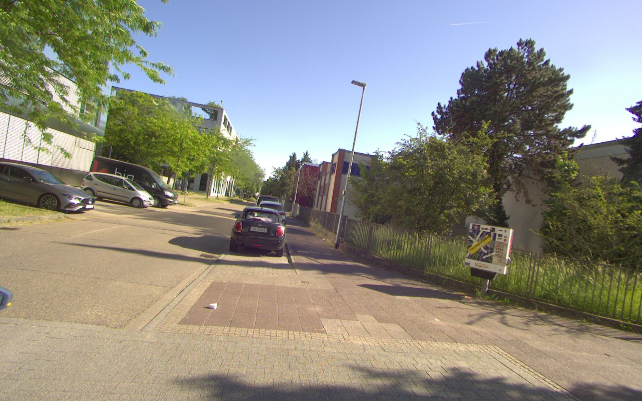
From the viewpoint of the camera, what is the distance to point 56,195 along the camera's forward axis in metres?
12.0

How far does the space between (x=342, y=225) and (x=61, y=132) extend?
772 inches

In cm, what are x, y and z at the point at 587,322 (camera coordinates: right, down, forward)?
(544, 224, 677)

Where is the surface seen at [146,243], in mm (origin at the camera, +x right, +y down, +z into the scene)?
(-4957, 917, 9285)

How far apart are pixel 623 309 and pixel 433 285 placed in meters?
3.85

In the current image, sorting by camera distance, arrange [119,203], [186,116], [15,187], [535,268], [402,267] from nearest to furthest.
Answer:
1. [535,268]
2. [402,267]
3. [15,187]
4. [119,203]
5. [186,116]

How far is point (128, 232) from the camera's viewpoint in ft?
34.4

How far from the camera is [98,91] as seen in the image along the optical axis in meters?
12.3

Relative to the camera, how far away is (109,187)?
19180 millimetres

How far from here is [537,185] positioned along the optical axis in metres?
25.5

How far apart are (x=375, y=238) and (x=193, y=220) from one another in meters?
10.8

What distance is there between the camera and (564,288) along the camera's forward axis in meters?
7.43

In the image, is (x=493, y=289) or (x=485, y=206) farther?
(x=485, y=206)

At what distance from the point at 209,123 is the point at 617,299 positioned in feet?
245

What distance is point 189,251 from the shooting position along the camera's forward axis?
9.25 m

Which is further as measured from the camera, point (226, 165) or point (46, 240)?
point (226, 165)

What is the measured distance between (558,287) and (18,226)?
13785mm

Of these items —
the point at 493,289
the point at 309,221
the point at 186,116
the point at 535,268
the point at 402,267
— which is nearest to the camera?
the point at 535,268

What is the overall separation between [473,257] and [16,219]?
486 inches

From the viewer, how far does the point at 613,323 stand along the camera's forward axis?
676cm

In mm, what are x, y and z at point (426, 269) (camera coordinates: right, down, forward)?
(3004, 1667, 9497)

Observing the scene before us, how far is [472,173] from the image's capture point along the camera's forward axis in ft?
42.9

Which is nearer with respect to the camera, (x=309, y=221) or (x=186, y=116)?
(x=309, y=221)
